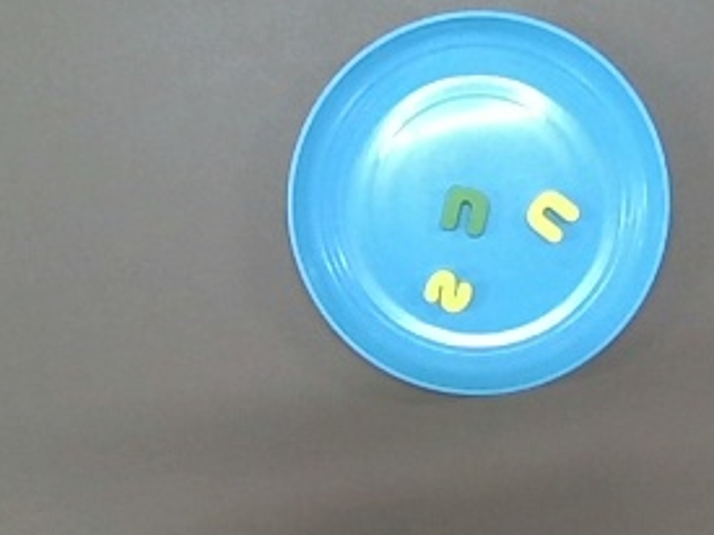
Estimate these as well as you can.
Question: What's the minimum gripper opening that fits around the blue plate in millimeters? Digits only.
Answer: 198

Question: If I'm looking through this camera, how far away is the blue plate in millimeters? Digits only.
Answer: 533

